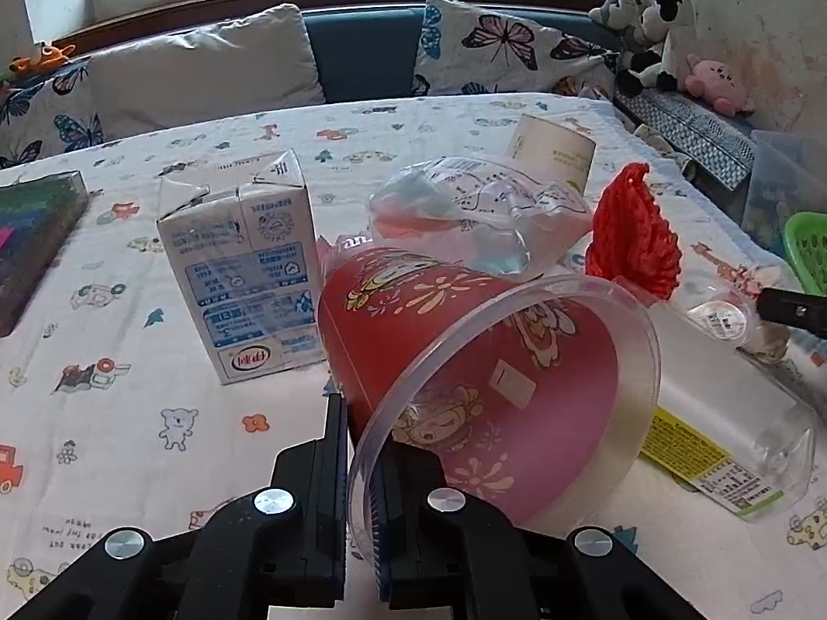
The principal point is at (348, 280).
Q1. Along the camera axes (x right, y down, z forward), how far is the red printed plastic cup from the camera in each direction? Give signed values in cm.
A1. (3.9, 2.8, 14.0)

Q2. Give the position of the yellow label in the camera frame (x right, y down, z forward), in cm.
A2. (14.4, 6.2, 14.4)

